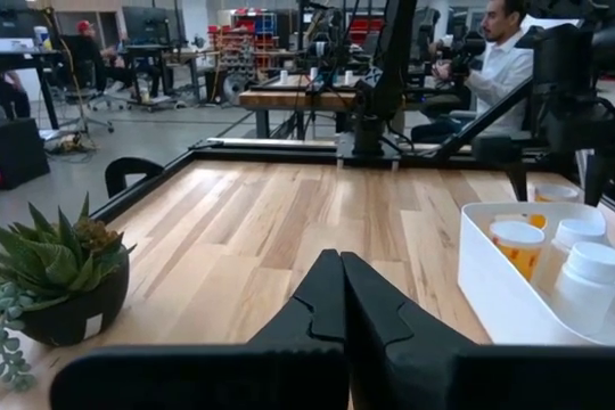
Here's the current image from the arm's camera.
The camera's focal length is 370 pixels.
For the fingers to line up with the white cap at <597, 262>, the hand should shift 9 inches right.
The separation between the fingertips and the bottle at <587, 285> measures 11 inches.
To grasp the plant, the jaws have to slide left.
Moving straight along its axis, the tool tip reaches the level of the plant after 5 inches.
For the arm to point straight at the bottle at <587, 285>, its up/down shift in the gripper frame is 4 inches down.
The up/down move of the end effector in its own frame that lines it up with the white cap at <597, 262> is 3 inches down.
